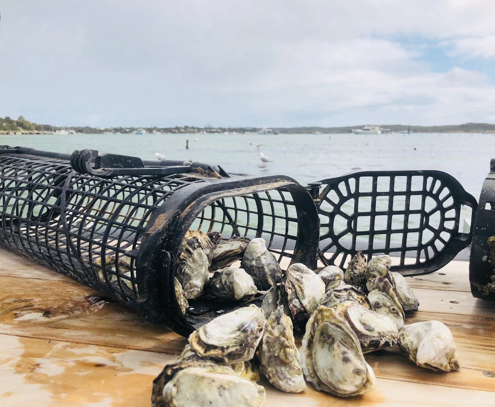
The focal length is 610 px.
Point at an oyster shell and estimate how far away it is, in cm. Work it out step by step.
Pixel: (335, 356)
Edges: (312, 313), (354, 395)
Size in pixels = √((354 - 312)² + (395 - 313)²) = 92 px
True size ≈ 7.7 cm
Depth = focal length × true size / size in pixels = 610 × 7.7 / 92 = 51.1 cm
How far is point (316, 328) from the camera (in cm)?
53.0
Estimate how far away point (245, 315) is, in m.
0.529
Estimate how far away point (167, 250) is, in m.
0.540
